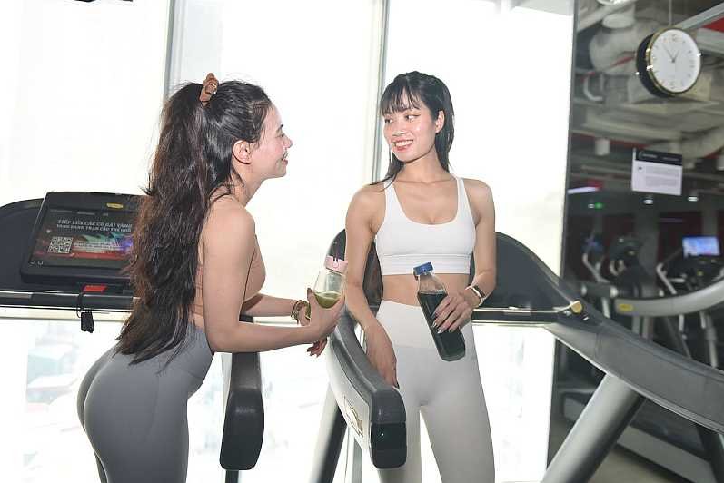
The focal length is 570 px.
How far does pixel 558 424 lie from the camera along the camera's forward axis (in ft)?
13.2

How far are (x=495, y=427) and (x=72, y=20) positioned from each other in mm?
2630

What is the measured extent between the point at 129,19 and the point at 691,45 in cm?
303

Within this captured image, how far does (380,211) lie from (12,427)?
1912 millimetres

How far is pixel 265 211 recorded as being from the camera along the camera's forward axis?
2.39 m

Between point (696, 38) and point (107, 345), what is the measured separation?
3.89 meters

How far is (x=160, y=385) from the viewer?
1.24 meters

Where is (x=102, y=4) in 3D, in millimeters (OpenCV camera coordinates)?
(-1029, -937, 2239)

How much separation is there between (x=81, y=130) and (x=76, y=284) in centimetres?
71

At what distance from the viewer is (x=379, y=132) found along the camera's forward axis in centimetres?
236

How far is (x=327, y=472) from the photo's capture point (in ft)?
6.71

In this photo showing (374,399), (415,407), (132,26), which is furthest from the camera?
(132,26)

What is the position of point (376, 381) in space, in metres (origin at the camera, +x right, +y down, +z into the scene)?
(0.03, 0.32, 1.31)

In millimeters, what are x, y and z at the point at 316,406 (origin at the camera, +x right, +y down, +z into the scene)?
(-209, 759, 2602)

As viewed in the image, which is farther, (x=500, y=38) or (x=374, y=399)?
(x=500, y=38)

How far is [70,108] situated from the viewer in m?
2.22

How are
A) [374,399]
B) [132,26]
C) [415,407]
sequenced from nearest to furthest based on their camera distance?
1. [374,399]
2. [415,407]
3. [132,26]

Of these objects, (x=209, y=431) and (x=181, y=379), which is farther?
(x=209, y=431)

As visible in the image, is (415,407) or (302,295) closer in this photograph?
(415,407)

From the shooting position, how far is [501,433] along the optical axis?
288 cm

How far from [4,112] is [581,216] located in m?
5.55

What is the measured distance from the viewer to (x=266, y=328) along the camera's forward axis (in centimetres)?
132

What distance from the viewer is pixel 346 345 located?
154 cm
